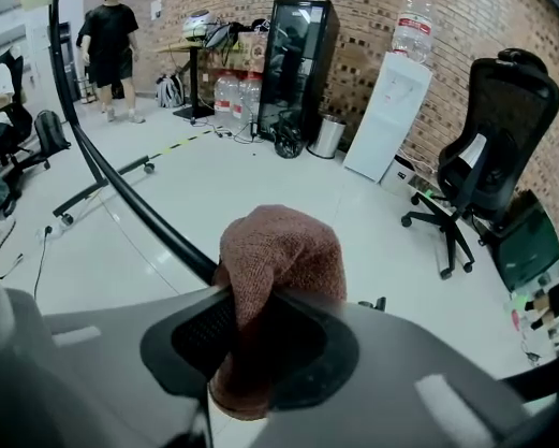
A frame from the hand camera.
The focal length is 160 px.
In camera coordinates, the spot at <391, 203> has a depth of 96.1 centimetres.
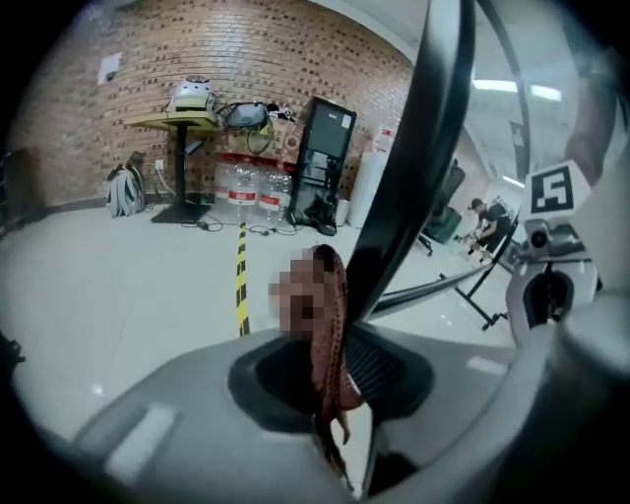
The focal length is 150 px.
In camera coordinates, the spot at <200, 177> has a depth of 104.5 centimetres.
